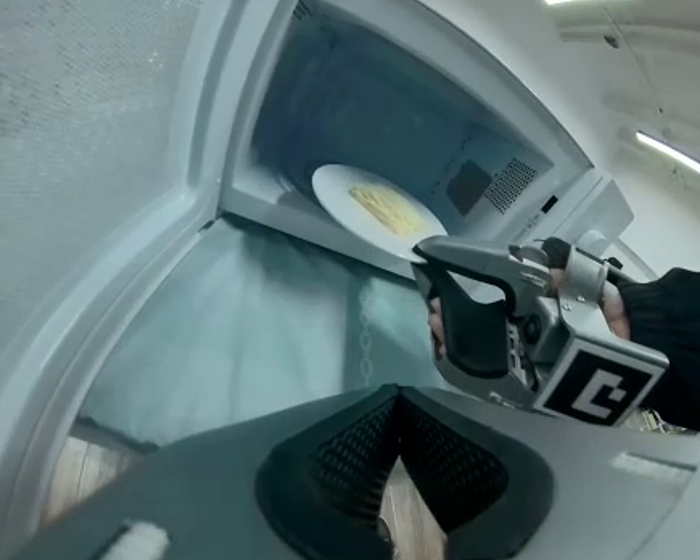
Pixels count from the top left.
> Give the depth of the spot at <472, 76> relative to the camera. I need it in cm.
The spot at <472, 76> sits about 13.6 cm away.
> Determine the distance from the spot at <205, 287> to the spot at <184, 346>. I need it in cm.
It's about 5.4 cm.
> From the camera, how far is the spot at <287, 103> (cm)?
It's 33.5 cm away.
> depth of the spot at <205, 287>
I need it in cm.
Looks like 18.9 cm.
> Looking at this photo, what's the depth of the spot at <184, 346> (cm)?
Approximately 15.1 cm.
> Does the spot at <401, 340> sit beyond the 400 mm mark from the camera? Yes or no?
No
